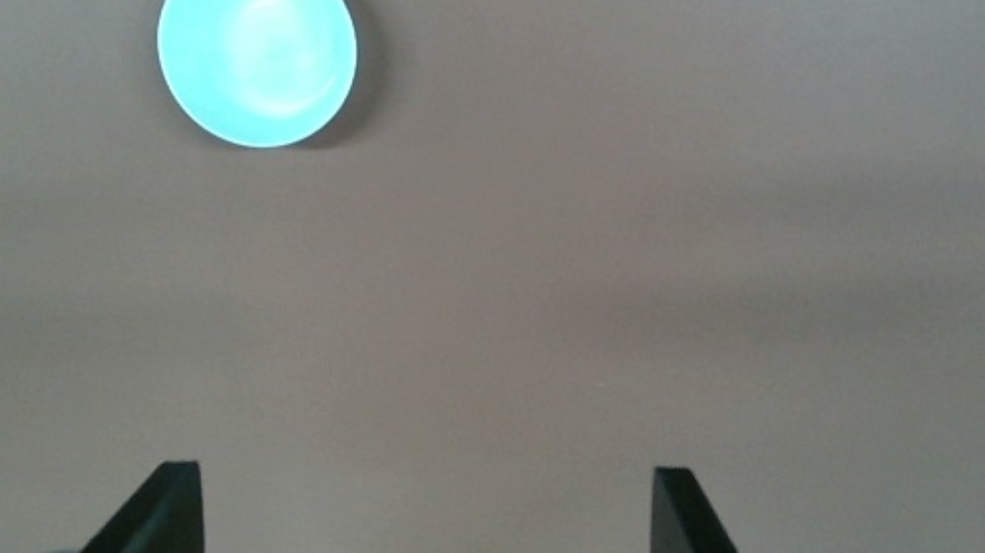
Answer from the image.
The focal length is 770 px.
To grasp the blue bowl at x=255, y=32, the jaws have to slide left.
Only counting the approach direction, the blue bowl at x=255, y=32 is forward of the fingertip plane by 0.34 m.
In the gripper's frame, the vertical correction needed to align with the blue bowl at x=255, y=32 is 0.13 m up.
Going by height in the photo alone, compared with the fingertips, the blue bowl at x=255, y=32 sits higher.
